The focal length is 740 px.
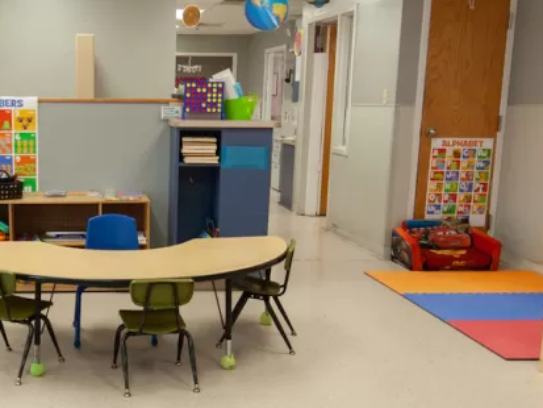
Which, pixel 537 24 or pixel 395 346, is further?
pixel 537 24

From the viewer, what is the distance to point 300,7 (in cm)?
1227

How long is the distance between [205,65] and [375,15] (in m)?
9.43

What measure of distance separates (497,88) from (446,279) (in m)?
2.11

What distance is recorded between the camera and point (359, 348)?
17.2 feet

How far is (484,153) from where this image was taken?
27.3ft

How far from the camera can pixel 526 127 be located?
26.0 ft

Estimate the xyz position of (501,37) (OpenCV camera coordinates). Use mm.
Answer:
(2112, -1607, 8123)

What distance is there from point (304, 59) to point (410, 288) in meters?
4.88

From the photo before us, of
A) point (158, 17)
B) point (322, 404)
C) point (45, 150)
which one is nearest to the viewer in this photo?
point (322, 404)

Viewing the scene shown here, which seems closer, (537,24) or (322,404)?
(322,404)

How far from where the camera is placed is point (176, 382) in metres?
4.39

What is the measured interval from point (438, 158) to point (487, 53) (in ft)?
3.61

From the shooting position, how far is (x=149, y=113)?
691 cm

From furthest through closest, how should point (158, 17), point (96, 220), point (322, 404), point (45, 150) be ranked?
point (158, 17) > point (45, 150) > point (96, 220) > point (322, 404)

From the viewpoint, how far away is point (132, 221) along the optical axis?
5.33 meters

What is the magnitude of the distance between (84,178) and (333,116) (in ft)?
13.4

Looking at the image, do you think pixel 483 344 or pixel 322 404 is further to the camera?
pixel 483 344

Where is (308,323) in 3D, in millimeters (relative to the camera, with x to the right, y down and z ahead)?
(221, 897, 5737)

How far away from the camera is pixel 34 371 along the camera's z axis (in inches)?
167

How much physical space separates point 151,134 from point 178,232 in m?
0.95

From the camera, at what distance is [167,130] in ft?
22.9

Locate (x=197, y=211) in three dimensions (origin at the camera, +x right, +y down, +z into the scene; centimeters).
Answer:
(-76, 7, 723)
